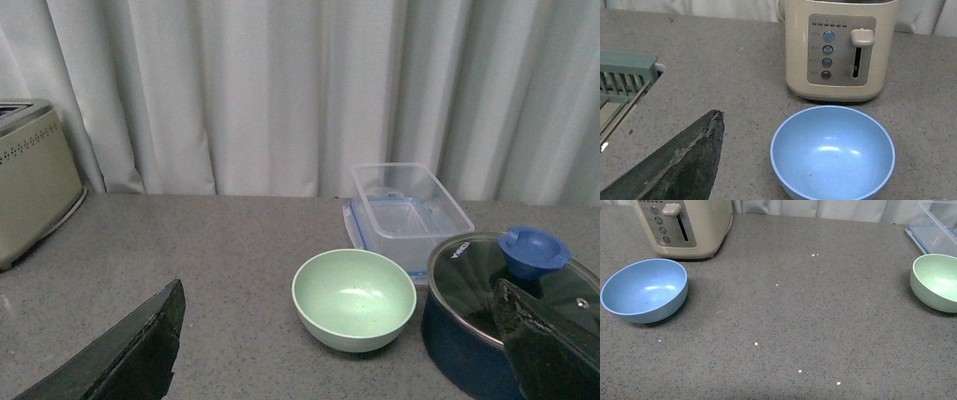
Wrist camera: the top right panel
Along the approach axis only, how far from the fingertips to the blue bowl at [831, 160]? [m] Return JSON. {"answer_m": 0.227}
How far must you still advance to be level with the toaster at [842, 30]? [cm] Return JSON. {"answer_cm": 31.4}
